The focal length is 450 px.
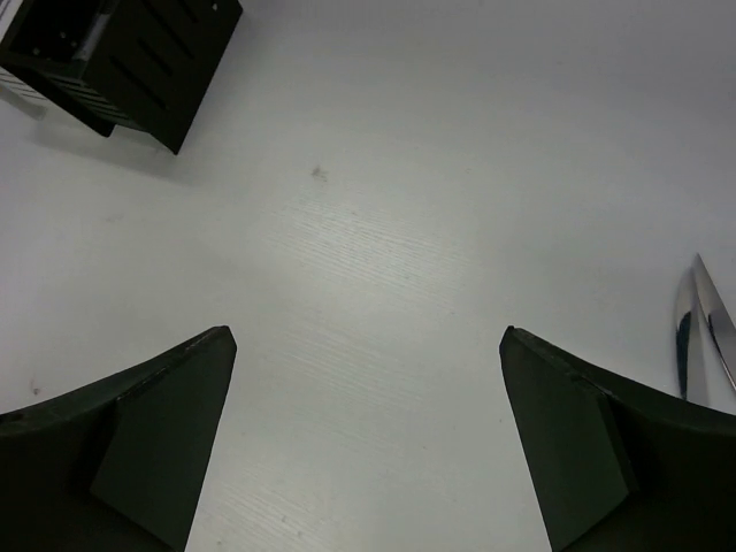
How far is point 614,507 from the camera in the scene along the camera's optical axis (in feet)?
0.26

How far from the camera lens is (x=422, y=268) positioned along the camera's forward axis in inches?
15.34

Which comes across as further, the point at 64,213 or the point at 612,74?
the point at 64,213

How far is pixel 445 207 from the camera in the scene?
1.307 ft

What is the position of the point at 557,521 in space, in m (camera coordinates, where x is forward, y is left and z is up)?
(0.104, -0.045, -0.058)

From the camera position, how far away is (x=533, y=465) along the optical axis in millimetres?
120

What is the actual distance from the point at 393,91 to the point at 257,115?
0.473ft

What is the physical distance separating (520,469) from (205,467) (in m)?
0.28

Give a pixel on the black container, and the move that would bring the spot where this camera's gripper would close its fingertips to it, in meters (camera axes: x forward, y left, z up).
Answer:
[128, 59], offset (0.245, 0.208, 0.210)

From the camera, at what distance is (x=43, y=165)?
52.3 cm

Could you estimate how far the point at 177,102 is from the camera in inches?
18.15

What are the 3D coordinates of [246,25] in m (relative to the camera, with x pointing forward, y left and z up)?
(0.504, 0.132, 0.279)

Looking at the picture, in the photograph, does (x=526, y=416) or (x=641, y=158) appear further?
(x=641, y=158)

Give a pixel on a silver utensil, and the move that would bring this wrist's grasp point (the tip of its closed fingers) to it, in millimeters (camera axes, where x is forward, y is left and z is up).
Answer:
(720, 326), offset (177, -259, -17)

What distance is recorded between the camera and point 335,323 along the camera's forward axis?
39.5cm

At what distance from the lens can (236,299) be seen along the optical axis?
0.42m

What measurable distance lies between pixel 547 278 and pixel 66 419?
351 millimetres

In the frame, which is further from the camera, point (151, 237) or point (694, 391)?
point (151, 237)

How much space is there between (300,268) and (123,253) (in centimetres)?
19.8
